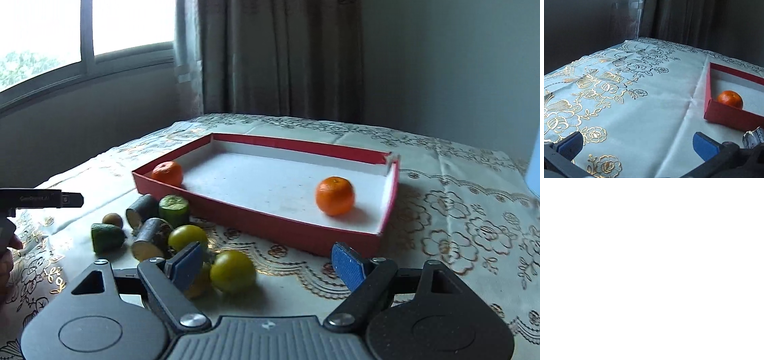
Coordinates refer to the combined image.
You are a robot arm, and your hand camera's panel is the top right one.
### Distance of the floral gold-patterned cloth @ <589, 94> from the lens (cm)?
25.3 cm.

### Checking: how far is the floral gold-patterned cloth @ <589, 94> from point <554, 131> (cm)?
9.6 cm.

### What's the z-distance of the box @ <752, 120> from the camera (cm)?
20.5 cm.

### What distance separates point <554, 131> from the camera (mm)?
169 mm.

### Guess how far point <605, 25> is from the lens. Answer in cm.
77.3 cm.

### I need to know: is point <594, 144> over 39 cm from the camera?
Nope.

